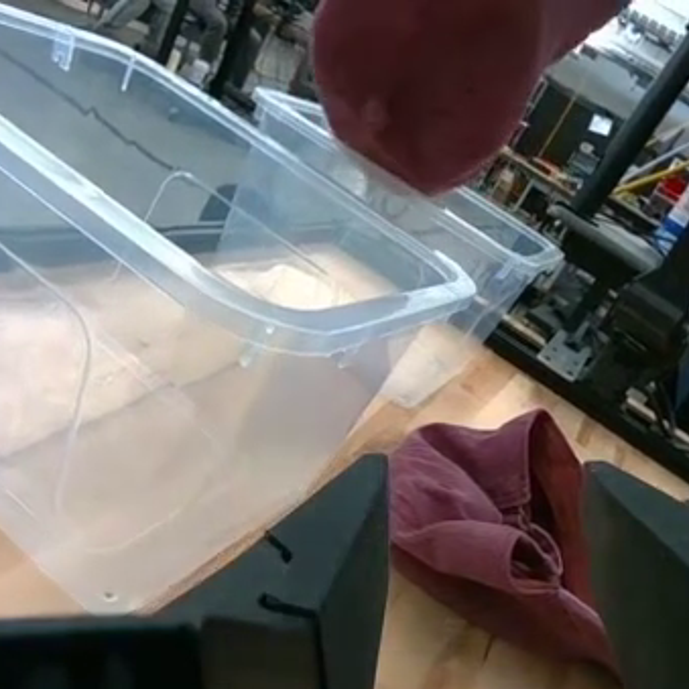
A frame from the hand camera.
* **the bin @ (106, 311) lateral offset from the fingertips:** 11.3 cm left
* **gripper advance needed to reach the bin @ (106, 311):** 10.1 cm
